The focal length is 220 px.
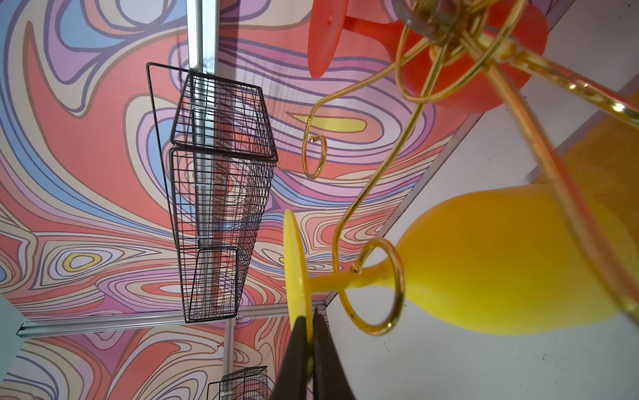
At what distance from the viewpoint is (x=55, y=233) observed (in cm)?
47.8

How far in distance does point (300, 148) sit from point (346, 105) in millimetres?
112

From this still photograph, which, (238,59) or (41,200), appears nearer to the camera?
(238,59)

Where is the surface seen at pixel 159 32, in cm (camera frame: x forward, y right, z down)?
(28.1, -18.4, -19.6)

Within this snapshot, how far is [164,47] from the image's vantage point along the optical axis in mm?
293

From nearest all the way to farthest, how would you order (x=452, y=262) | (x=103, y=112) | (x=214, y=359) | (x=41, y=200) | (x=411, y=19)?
(x=411, y=19) → (x=452, y=262) → (x=103, y=112) → (x=41, y=200) → (x=214, y=359)

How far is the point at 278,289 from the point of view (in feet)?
2.670

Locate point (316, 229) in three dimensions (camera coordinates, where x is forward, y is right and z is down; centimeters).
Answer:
(61.3, 2.8, 7.7)

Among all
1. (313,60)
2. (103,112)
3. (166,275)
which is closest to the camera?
(313,60)

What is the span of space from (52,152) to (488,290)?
575 mm

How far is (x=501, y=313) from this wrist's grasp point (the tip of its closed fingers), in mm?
100

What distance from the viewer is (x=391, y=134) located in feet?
1.435

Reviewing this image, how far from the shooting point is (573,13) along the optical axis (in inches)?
11.37

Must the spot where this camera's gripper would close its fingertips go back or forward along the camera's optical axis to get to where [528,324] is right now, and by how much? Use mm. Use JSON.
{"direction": "forward", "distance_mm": 20}

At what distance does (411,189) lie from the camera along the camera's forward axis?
21.33 inches

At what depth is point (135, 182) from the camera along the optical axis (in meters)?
0.426

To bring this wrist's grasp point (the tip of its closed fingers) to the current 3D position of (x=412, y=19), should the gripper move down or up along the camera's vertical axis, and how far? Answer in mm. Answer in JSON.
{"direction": "up", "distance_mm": 112}

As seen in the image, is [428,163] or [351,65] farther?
[428,163]

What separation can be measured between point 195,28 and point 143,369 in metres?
0.876

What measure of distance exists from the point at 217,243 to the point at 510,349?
56.6 centimetres

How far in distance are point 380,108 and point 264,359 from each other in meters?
0.828

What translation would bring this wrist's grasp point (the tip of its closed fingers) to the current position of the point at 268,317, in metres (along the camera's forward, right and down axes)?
(0.785, -0.146, 0.382)

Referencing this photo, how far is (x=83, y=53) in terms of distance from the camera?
0.284 m

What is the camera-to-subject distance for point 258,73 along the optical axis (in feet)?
1.088

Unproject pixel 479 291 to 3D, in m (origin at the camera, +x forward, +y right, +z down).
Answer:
(0.110, 0.085, 0.042)

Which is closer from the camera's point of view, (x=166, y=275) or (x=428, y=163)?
(x=428, y=163)

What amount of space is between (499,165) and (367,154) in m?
0.214
